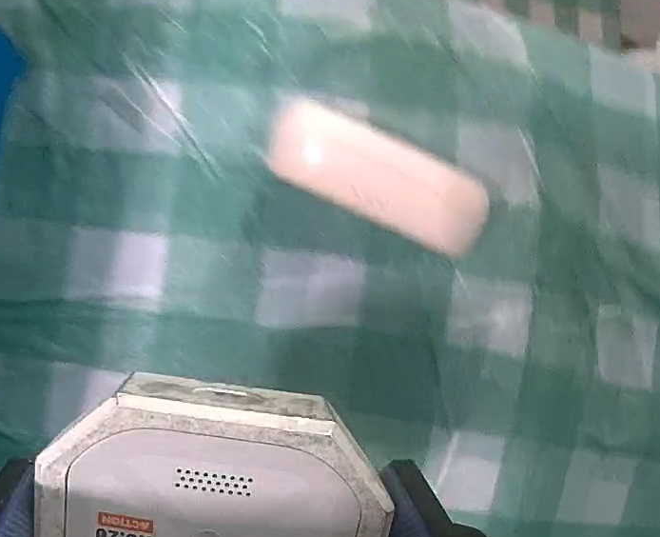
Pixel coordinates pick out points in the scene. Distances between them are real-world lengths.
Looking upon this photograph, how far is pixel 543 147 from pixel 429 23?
0.07 metres

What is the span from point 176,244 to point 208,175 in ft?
0.09

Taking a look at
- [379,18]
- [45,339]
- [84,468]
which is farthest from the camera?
[379,18]

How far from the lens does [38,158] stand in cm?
19.6

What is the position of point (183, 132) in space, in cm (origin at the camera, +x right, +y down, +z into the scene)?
(-5.2, -5.0, 20.4)

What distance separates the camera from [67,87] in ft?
0.65

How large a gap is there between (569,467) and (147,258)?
182 mm

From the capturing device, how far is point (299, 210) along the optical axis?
8.15 inches

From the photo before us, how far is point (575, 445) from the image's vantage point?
0.21 metres

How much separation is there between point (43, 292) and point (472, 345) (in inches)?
6.20

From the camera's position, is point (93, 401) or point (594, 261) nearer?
point (93, 401)

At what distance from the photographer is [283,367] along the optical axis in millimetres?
202

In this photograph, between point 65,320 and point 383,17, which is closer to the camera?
point 65,320

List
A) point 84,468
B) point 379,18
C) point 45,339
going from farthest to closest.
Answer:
point 379,18, point 45,339, point 84,468

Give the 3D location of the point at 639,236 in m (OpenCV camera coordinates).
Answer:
(0.132, -0.016, 0.223)

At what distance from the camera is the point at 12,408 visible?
0.19 metres

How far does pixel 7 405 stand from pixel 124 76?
13.1 centimetres

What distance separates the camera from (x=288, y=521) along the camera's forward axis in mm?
98

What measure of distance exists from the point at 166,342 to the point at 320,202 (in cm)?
7.3

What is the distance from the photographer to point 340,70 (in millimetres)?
212

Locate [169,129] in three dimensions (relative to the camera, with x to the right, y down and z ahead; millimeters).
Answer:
(-56, -51, 203)

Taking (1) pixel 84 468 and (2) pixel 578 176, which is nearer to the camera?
(1) pixel 84 468

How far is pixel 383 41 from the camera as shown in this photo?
215mm
